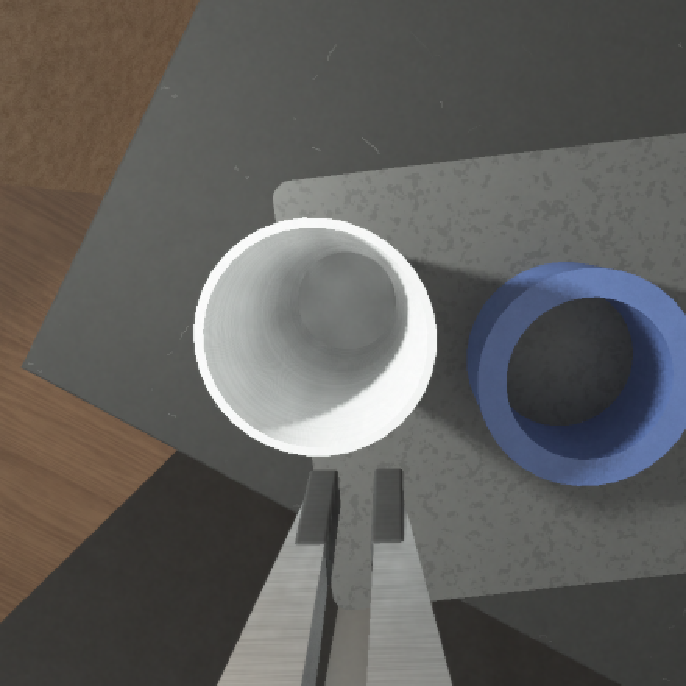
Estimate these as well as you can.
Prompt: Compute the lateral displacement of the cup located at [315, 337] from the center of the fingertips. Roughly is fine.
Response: 3 centimeters to the left

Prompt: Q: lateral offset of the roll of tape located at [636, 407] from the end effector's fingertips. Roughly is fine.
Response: 13 centimeters to the right

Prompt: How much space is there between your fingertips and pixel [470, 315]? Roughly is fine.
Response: 19 centimeters

